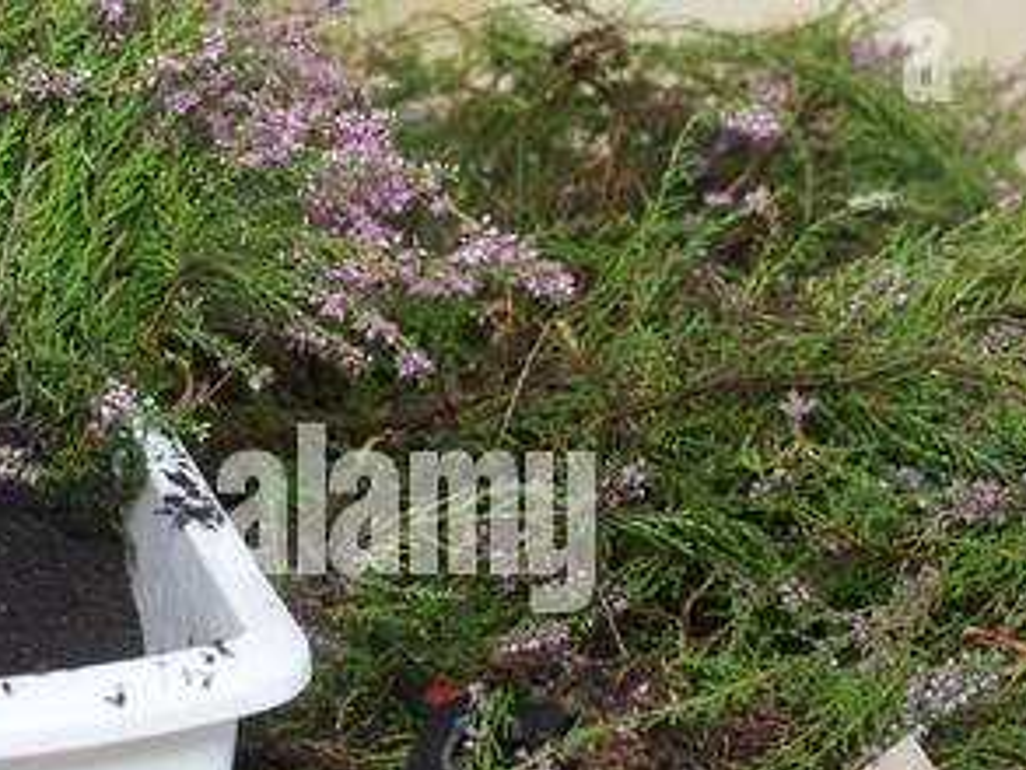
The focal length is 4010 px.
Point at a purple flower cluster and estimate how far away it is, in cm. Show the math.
Pixel: (943, 694)
Endpoints: (894, 736), (989, 663)
Size in pixels = √((989 − 894)² + (736 − 663)²) = 120 px
True size ≈ 4.5 cm
Distance = focal length × true size ÷ size in pixels = 4010 × 4.5 ÷ 120 = 150.4 cm
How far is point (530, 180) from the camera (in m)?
1.87
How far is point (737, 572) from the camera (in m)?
1.61
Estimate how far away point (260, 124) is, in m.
1.58
